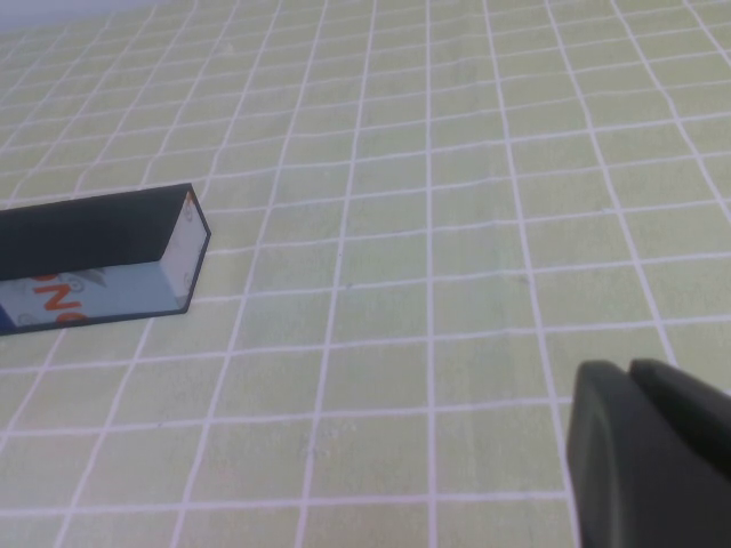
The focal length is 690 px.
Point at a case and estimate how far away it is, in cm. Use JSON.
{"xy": [97, 257], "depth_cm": 34.5}
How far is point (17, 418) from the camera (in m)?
0.33
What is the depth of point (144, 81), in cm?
64.5
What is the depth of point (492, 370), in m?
0.31
